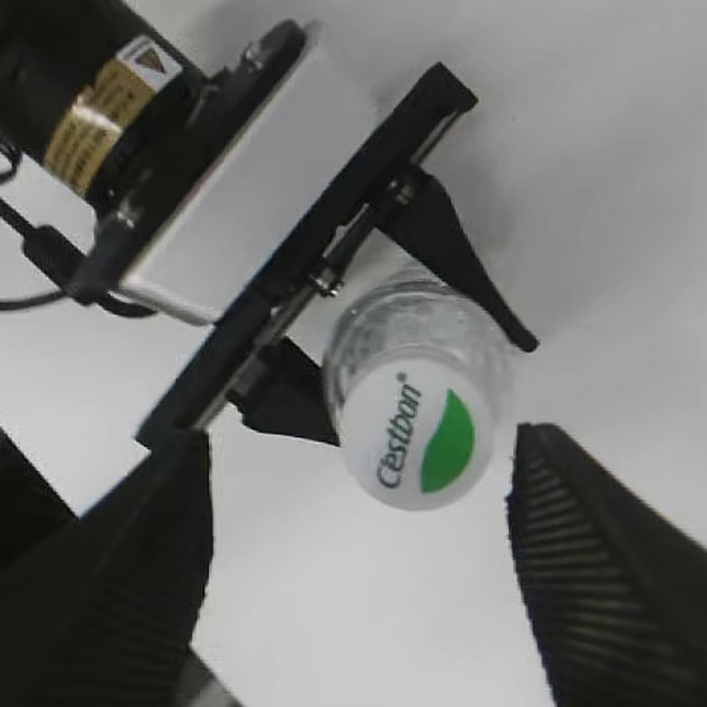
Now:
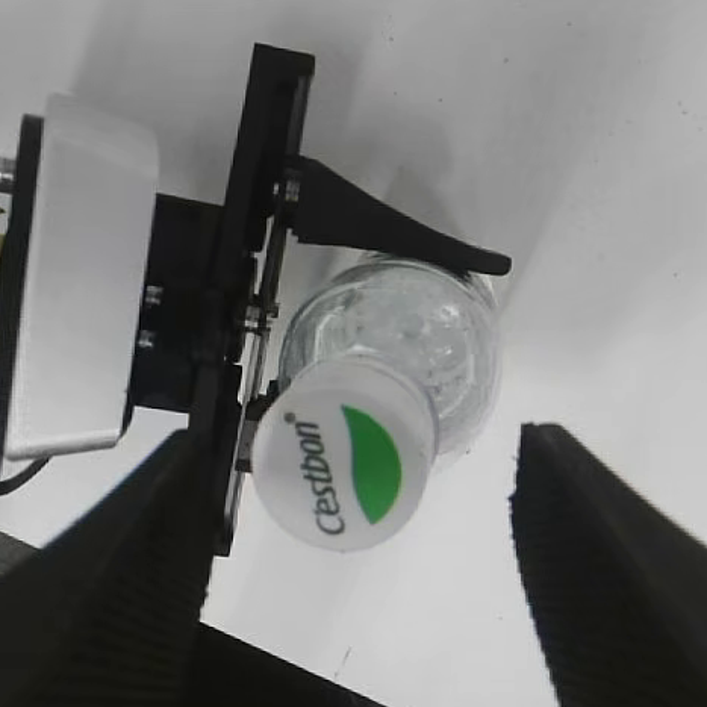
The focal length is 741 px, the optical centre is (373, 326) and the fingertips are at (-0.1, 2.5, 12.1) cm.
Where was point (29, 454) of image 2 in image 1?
[138, 295]
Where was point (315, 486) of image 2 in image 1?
[392, 441]
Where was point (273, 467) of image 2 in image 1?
[366, 408]
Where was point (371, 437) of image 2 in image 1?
[459, 425]
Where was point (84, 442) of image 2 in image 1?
[185, 310]
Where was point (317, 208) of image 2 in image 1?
[420, 221]
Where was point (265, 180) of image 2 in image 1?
[386, 174]
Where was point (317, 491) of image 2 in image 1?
[391, 446]
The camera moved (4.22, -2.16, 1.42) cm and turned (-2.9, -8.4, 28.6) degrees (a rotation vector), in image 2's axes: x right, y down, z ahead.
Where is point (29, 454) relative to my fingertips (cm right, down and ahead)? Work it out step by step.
Same point in image 1: (138, 295)
Lens distortion: small
Corrected for the turn = (138, 295) rotated by (2.9, 8.4, -28.6) degrees = (253, 347)
Shift in x = 253 − 29 = 224 px
Pixels from centre = 253 − 373 = -120 px
Depth = (focal length × move right − pixels from centre × move ahead) / shift = (741 × 4.22 − (-120) × 1.42) / 224 = (3127.02 − (-170.4)) / 224 = 3297.42 / 224 = 14.7 cm
Right of the camera = (x − centre x) × depth / focal length = (29 − 373) × 14.7 / 741 = -6.8 cm
Down from the camera = (y − centre y) × depth / focal length = (454 − 326) × 14.7 / 741 = 2.5 cm
From the fingertips = (right, down, depth) − fingertips = (-6.8, 2.5, 14.7) − (-0.1, 2.5, 12.1) = (-6.7, 0.0, 2.6) cm
Between the fingers? no
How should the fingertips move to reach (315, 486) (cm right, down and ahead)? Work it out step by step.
Same point in image 1: (392, 441)
Lens distortion: small
Corrected for the turn = (392, 441) rotated by (2.9, 8.4, -28.6) degrees = (542, 356)
Shift in x = 542 − 315 = 227 px
Pixels from centre = 542 − 373 = 169 px
Depth = (focal length × move right − pixels from centre × move ahead) / shift = (741 × 4.22 − 169 × 1.42) / 227 = (3127.02 − 239.98) / 227 = 2887.04 / 227 = 12.7 cm
Right of the camera = (x − centre x) × depth / focal length = (315 − 373) × 12.7 / 741 = -1.0 cm
Down from the camera = (y − centre y) × depth / focal length = (486 − 326) × 12.7 / 741 = 2.7 cm
From the fingertips = (right, down, depth) − fingertips = (-1.0, 2.7, 12.7) − (-0.1, 2.5, 12.1) = (-0.9, 0.2, 0.6) cm
Between the fingers? yes
